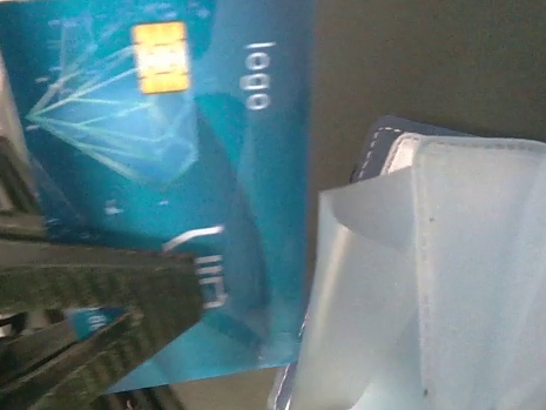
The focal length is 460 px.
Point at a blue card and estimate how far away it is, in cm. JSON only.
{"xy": [162, 102], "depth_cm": 8.0}
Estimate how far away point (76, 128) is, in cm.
8.0
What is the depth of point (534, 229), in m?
0.10
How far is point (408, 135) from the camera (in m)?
0.13
